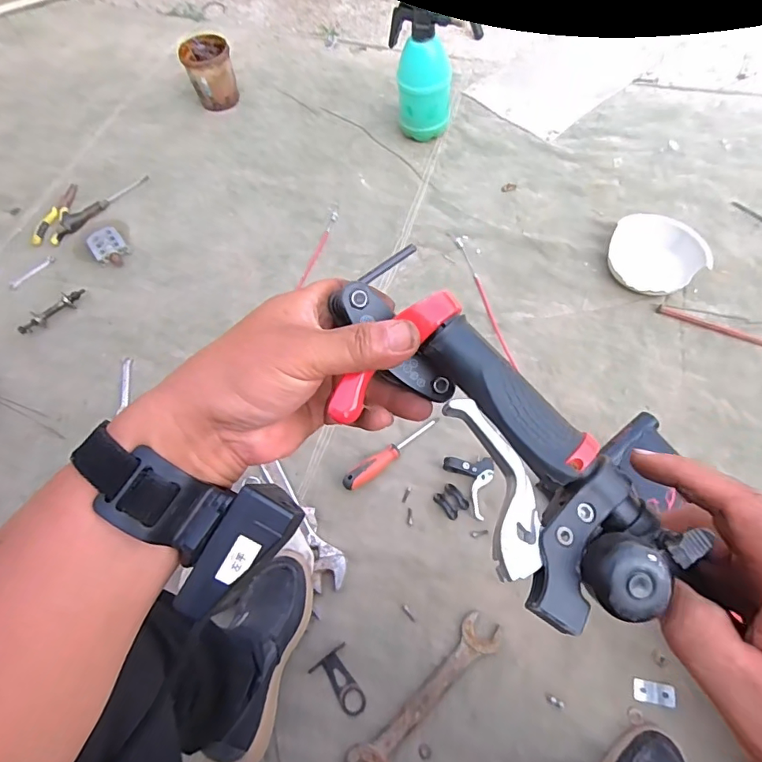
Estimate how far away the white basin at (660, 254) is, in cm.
96.4
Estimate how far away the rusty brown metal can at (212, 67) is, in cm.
119.1
